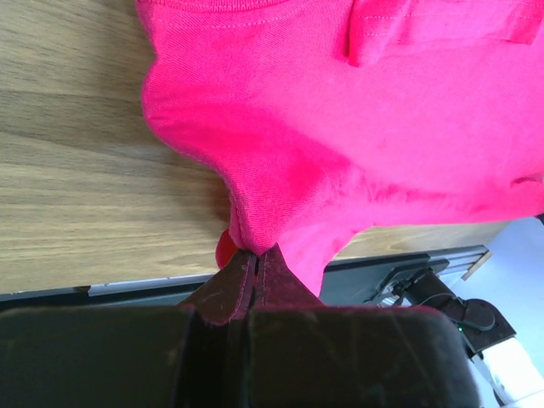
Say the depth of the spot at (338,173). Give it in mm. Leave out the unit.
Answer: 235
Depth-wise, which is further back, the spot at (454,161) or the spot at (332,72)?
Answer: spot at (454,161)
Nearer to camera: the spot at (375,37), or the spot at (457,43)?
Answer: spot at (375,37)
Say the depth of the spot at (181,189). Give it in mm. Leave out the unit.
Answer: 187
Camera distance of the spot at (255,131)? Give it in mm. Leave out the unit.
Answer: 170
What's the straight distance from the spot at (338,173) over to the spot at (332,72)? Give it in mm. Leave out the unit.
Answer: 75
